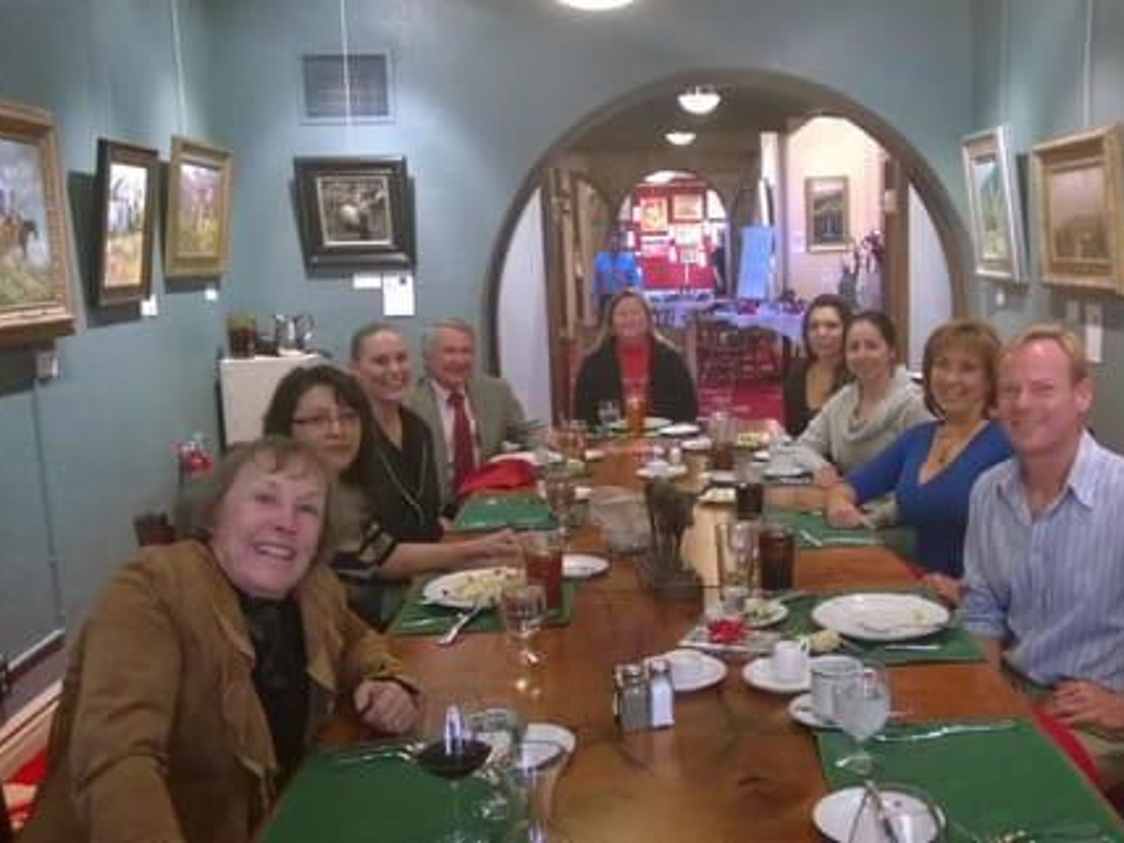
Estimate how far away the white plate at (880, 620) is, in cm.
223.6
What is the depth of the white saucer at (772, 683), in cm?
192.0
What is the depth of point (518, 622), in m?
2.05
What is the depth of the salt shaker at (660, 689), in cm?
178.4
